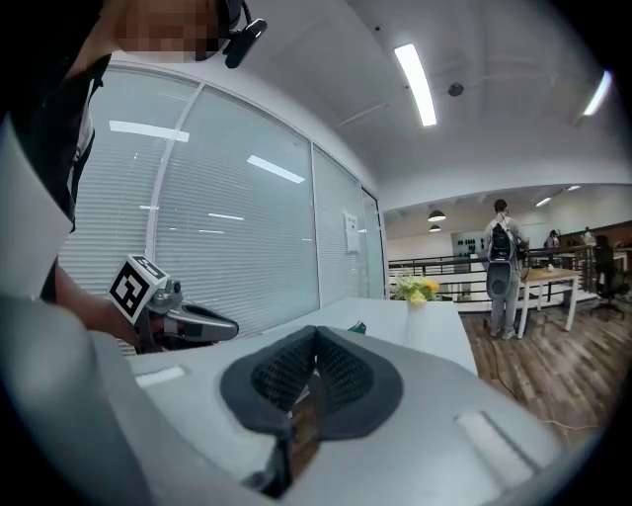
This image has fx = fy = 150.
am i right that the spot at pixel x=295, y=316 is further from camera than the spot at pixel x=239, y=242
yes

What depth does the camera see the spot at pixel x=393, y=140 at? In feet, please.
8.6 ft

If I'm looking through this camera, how far away is the spot at pixel x=442, y=190? In feet, please.
7.4 ft

